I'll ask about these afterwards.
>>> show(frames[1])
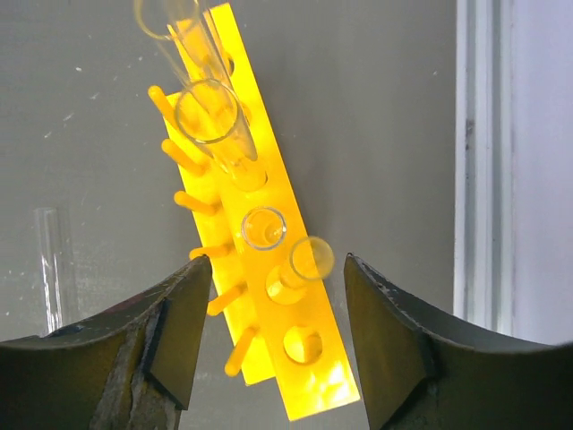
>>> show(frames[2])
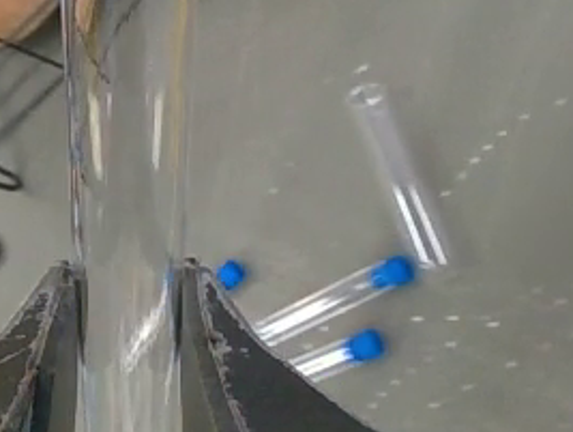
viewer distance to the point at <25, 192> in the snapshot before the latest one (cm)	29
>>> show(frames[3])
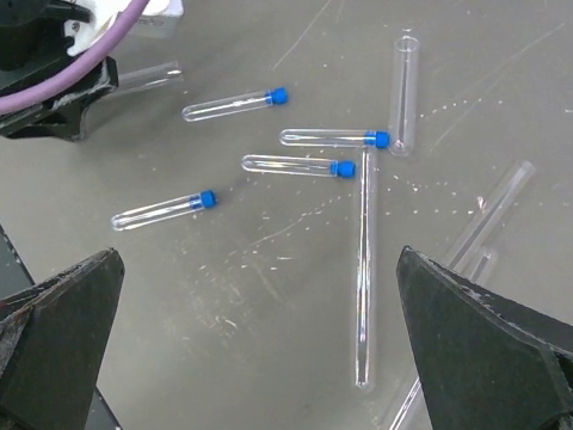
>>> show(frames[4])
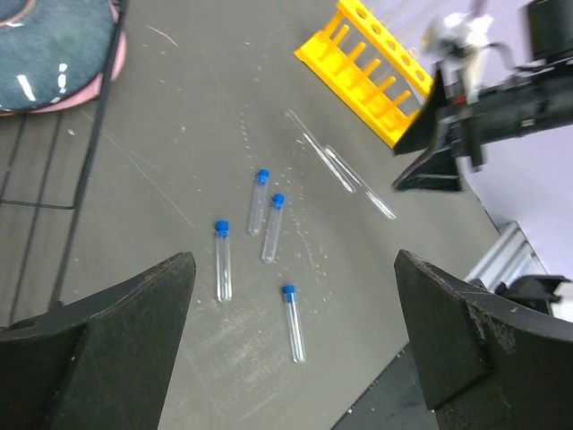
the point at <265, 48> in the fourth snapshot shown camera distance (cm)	52
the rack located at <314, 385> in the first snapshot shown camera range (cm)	18
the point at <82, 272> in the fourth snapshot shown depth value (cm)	31
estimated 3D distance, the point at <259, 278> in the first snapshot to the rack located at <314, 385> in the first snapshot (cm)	6
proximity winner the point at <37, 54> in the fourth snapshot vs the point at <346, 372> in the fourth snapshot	point at <37, 54> in the fourth snapshot
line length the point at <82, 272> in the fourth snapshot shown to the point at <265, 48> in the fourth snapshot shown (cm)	39
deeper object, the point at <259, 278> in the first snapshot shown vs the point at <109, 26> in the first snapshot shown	point at <109, 26> in the first snapshot shown
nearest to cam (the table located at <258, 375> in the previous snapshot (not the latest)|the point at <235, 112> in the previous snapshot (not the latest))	table located at <258, 375> in the previous snapshot (not the latest)
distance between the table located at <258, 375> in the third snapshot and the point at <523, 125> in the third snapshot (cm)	28
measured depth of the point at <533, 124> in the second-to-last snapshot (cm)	37
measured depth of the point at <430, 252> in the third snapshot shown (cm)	35
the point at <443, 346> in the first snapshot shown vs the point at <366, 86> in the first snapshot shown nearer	point at <443, 346> in the first snapshot shown
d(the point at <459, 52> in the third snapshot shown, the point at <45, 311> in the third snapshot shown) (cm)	39
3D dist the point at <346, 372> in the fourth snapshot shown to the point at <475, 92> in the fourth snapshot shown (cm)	34
